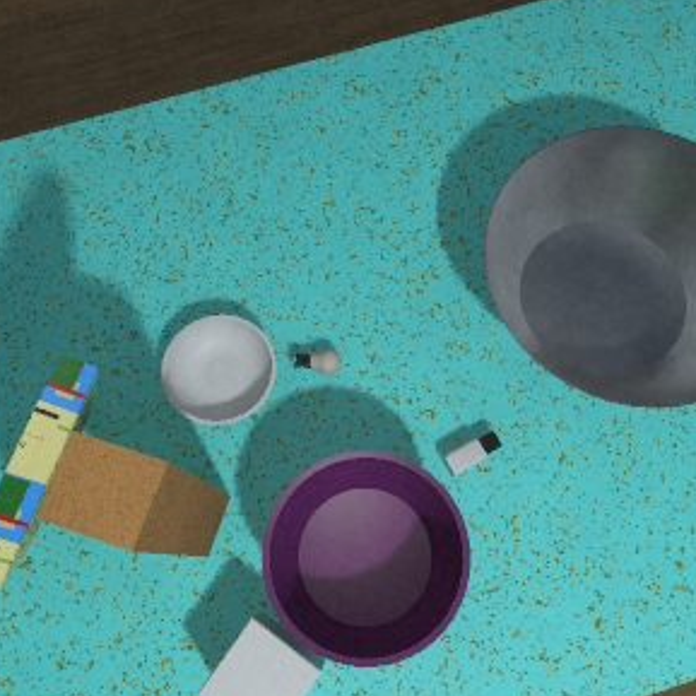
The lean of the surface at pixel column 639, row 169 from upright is 29 degrees.
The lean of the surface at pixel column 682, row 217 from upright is 32 degrees.
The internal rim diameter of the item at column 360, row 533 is 11.5 centimetres.
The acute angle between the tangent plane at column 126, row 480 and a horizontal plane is 0 degrees.
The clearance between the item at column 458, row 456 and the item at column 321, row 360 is 9.7 centimetres.
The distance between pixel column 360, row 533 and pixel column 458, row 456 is 8.6 centimetres.
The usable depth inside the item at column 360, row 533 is 6.0 centimetres.
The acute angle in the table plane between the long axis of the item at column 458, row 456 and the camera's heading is 63 degrees.
